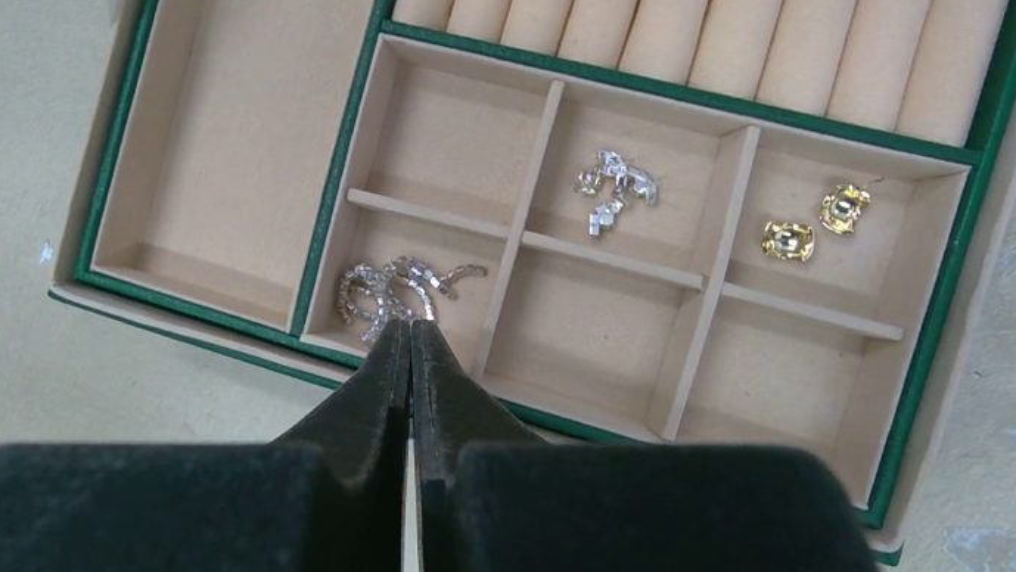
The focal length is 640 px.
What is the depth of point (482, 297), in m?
0.177
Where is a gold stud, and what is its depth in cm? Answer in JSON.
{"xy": [785, 235], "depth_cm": 16.3}
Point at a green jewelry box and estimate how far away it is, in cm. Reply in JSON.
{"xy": [776, 358], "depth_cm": 16.3}
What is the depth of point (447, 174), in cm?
17.9
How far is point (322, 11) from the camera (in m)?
0.185
